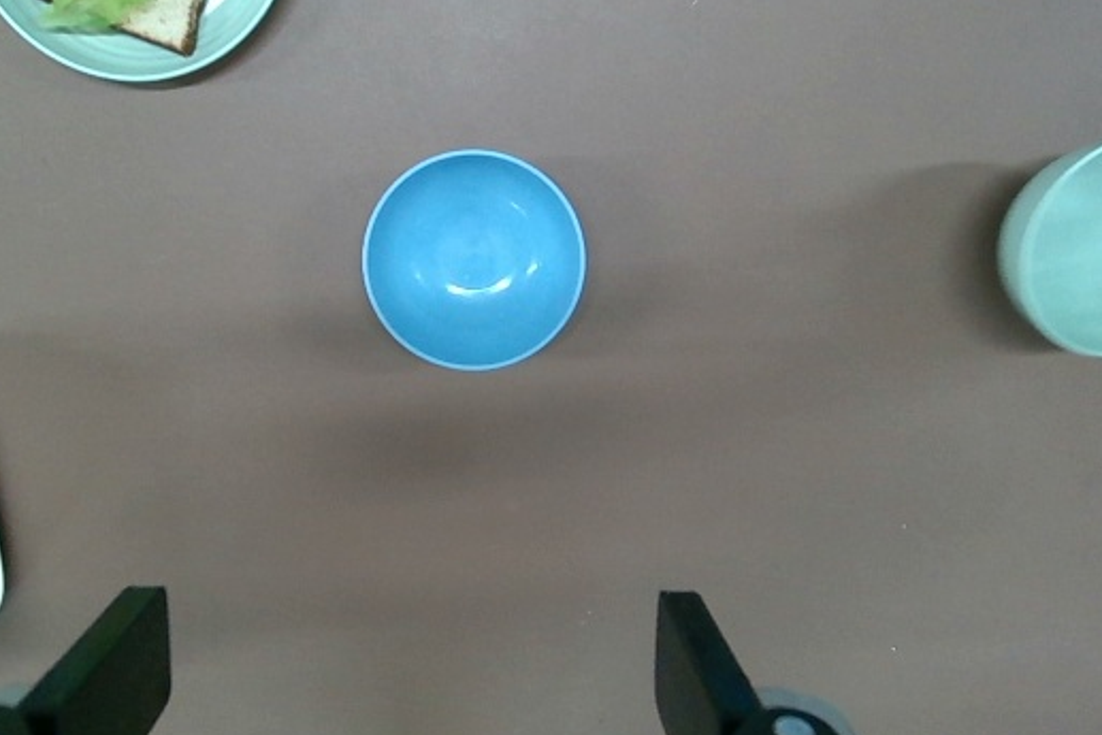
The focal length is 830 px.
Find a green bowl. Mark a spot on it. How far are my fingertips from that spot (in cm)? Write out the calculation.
Where the fingertips would meet: pixel (417, 609), depth ~ 16.4 cm
Green bowl: pixel (1081, 246), depth ~ 53.9 cm
Ahead = object depth - fingertip depth = 53.9 - 16.4 = 37.5 cm
Right of the fingertips ~ 41.4 cm
Down from the fingertips ~ -9.6 cm
Distance = sqrt(ahead**2 + right**2 + down**2) = sqrt(37.5**2 + 41.4**2 + (-9.6)**2) = 56.7 cm
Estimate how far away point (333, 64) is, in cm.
52.6
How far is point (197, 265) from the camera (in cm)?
55.0
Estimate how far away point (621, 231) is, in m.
0.548
